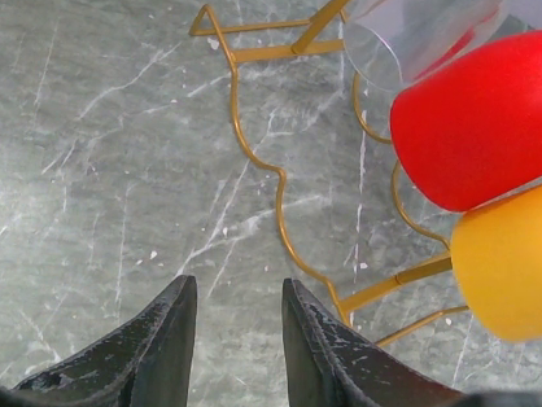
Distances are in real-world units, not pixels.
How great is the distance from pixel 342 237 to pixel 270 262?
85 mm

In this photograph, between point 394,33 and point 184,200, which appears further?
point 184,200

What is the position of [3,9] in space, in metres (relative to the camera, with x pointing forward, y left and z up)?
(0.407, 0.219, 0.158)

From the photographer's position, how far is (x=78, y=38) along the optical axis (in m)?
0.43

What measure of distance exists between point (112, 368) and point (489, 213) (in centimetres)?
24.6

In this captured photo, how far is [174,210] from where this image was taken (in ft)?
1.37

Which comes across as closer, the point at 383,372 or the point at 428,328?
the point at 383,372

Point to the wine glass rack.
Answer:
(278,205)

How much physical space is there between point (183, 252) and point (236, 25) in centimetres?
24.6

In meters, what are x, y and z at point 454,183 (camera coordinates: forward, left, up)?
(0.271, -0.096, 0.010)

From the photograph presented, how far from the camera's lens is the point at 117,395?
6.5 cm

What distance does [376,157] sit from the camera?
54.4cm

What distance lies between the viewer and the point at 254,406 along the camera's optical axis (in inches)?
15.52

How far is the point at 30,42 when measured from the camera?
408mm

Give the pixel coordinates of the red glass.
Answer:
(511, 108)

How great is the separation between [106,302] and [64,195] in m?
0.09

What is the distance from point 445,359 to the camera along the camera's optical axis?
19.58 inches

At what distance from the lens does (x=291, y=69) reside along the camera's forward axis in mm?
530

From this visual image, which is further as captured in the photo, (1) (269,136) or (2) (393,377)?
(1) (269,136)
